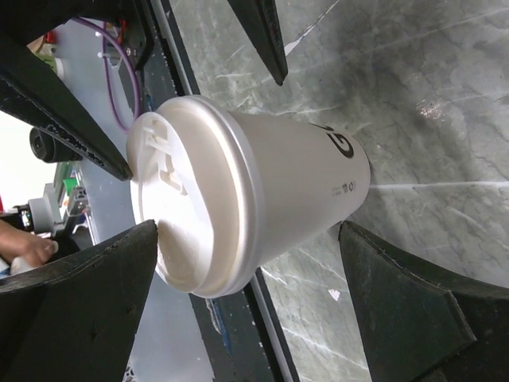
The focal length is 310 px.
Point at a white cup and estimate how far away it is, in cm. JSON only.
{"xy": [237, 187], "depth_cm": 10.9}
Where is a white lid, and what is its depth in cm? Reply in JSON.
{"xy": [189, 185], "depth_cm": 11.2}
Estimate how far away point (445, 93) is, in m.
0.15
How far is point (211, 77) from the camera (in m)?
0.30
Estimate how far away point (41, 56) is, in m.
0.72
